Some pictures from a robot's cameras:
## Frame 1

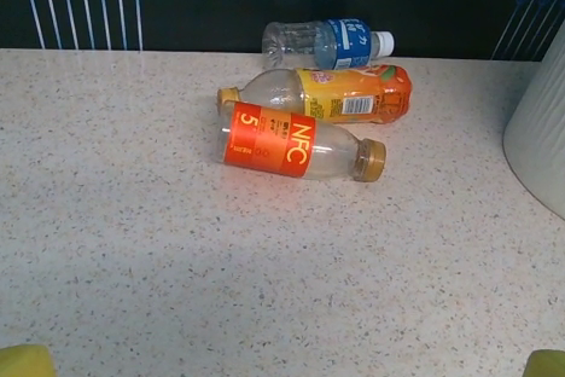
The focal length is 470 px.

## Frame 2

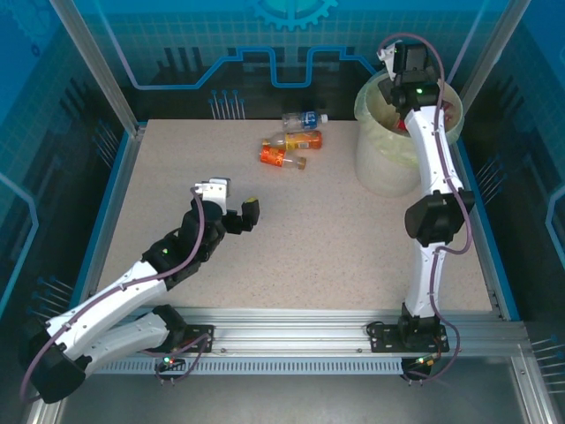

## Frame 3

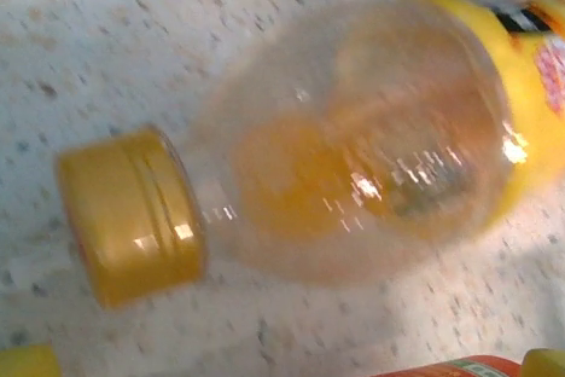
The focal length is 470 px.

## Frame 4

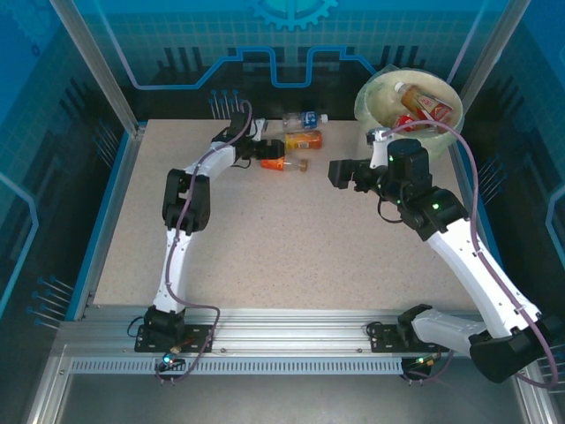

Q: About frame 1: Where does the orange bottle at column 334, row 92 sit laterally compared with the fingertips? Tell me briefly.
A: Looks like 47 millimetres to the right.
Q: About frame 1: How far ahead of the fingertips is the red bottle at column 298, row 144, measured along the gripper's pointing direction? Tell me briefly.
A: Roughly 328 millimetres ahead of the tips.
